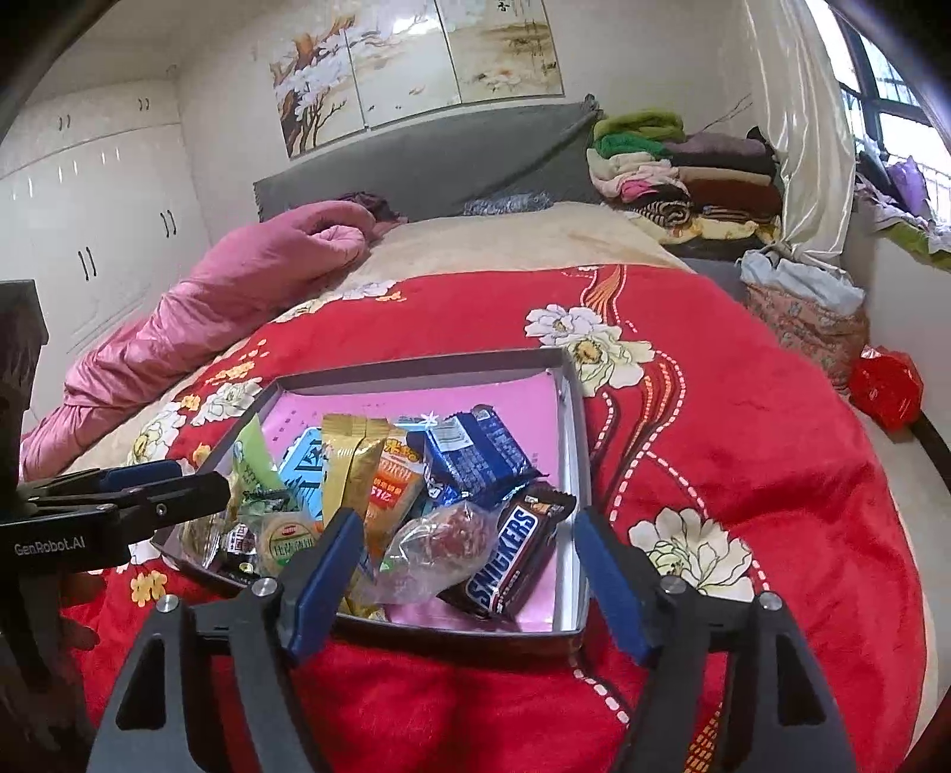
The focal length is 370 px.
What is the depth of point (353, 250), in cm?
99.2
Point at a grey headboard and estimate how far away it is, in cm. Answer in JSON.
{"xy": [431, 167], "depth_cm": 167.1}
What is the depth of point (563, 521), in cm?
19.1
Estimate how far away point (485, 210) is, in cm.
157.4
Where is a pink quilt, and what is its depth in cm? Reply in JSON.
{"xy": [275, 264], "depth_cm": 70.2}
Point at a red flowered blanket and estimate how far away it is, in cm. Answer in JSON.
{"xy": [731, 462], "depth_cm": 18.4}
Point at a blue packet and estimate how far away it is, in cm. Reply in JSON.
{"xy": [474, 460], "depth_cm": 20.4}
